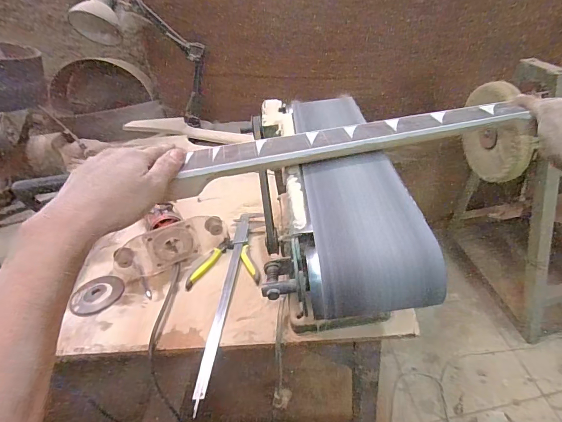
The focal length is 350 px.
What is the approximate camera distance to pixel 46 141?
94.2 cm

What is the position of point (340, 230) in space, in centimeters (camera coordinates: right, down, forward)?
(5.3, 1.7, 31.0)

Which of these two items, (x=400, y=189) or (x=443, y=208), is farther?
(x=443, y=208)

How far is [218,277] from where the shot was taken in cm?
66.1

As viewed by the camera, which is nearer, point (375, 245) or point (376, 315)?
point (375, 245)

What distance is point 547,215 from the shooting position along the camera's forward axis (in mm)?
999

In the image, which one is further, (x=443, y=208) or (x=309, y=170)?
(x=443, y=208)

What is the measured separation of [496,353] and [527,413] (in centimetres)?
22.7

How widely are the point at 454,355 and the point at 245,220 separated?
1021 millimetres

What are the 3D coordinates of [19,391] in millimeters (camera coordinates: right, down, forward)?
(-169, 117, 246)

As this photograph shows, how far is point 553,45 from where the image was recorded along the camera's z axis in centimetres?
106.6

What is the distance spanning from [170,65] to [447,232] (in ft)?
4.27

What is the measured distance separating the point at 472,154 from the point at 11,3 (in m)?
1.44

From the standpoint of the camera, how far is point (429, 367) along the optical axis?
3.799 feet

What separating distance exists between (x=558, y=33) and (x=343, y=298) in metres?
1.28

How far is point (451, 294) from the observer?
1499mm

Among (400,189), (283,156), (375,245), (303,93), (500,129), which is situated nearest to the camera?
(375,245)

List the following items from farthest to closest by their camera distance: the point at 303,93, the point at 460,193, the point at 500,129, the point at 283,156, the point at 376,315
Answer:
1. the point at 460,193
2. the point at 303,93
3. the point at 500,129
4. the point at 376,315
5. the point at 283,156

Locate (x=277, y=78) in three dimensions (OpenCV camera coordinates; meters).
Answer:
(-0.009, -0.442, 1.185)

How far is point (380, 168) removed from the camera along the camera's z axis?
0.38m

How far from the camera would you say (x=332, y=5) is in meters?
1.02

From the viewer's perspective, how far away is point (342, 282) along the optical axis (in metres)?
0.28

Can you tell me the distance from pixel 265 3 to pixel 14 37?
786 millimetres
